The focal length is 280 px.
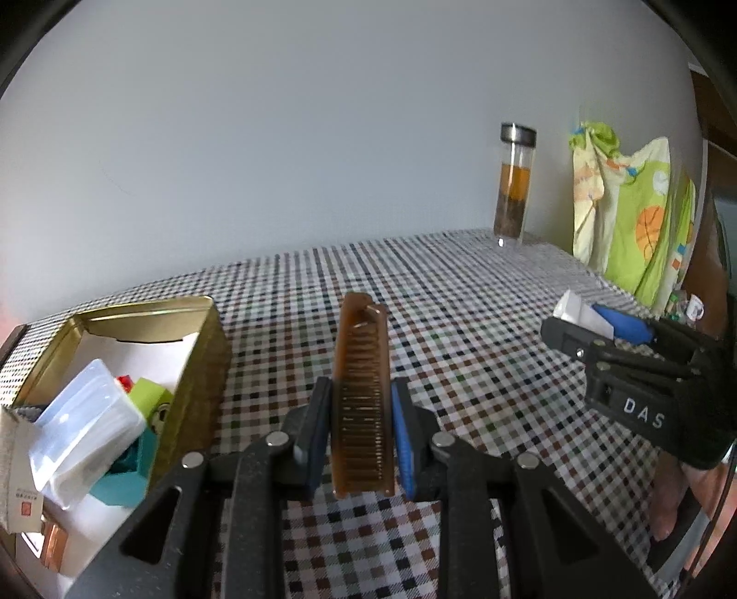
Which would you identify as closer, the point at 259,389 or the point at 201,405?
the point at 201,405

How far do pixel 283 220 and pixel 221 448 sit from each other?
31.7 centimetres

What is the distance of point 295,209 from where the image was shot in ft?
1.226

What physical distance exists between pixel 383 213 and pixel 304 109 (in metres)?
0.200

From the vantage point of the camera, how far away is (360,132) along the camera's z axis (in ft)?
1.097

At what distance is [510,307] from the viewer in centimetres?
28.0

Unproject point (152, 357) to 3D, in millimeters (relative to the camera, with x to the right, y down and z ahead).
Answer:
(-187, 39, 199)

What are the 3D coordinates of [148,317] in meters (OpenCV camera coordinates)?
(-0.192, 0.003, 0.200)

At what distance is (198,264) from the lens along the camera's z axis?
0.366 meters

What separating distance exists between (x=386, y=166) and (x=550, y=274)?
295 millimetres

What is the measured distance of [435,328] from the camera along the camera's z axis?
0.248 m

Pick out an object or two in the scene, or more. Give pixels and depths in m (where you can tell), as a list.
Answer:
- brown comb [363, 396]: 0.112 m
- checked worktop [461, 341]: 0.234 m
- gold tin [203, 369]: 0.160 m
- clear plastic case [85, 429]
- green block [150, 396]: 0.131 m

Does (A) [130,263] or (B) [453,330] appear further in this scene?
(A) [130,263]

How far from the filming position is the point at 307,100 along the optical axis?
11.31 inches

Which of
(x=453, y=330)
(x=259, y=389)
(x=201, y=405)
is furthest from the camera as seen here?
(x=453, y=330)

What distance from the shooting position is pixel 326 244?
41.8 cm

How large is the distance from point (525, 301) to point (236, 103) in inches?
17.16

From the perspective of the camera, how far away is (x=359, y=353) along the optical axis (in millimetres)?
127
